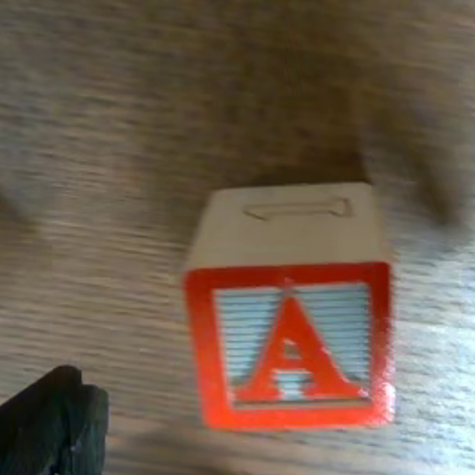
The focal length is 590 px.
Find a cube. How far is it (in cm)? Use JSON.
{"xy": [287, 276], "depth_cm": 8.4}
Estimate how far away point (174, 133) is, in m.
0.109
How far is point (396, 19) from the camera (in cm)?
10.0
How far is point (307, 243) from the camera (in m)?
0.088
